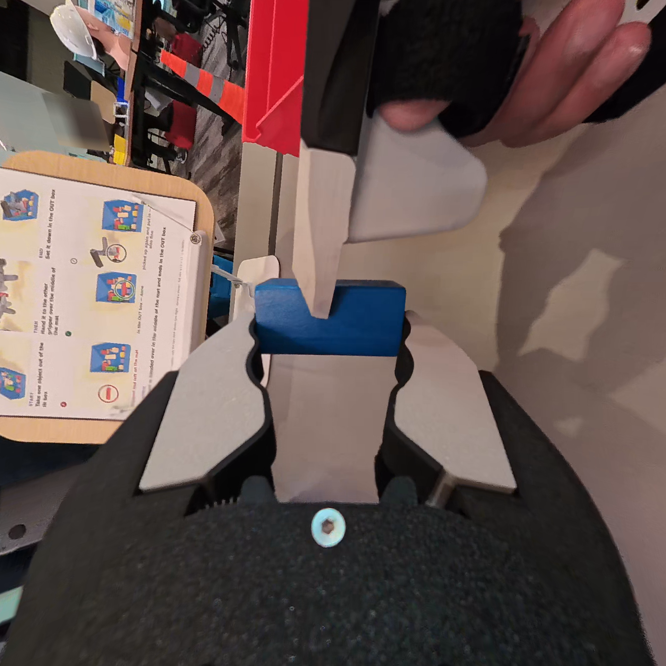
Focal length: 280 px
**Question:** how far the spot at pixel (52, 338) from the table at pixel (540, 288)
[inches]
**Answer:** 19.4 inches

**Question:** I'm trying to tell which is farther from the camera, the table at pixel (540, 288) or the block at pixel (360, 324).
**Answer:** The table

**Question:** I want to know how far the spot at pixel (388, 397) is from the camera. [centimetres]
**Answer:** 27.3 centimetres

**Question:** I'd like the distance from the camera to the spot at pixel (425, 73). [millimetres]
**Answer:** 67 millimetres

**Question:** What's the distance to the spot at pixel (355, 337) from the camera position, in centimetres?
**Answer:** 11.6 centimetres

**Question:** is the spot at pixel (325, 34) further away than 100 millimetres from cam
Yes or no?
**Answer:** No

